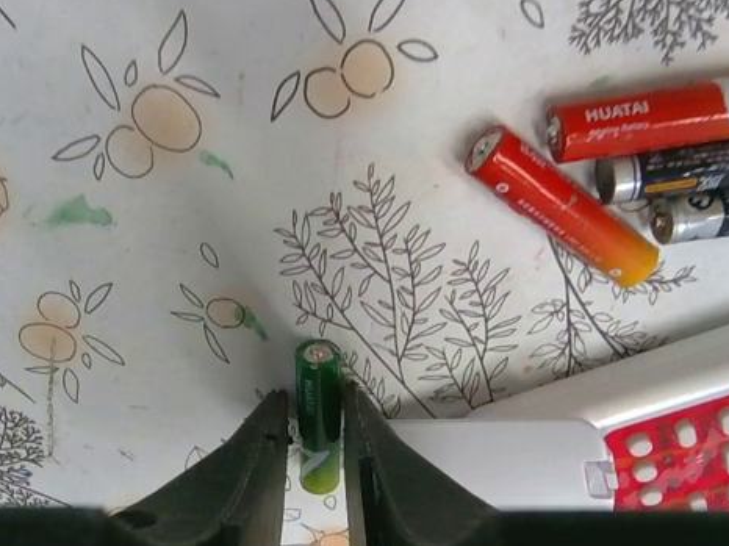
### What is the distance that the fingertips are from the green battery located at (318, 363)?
The green battery located at (318, 363) is 0.7 in away.

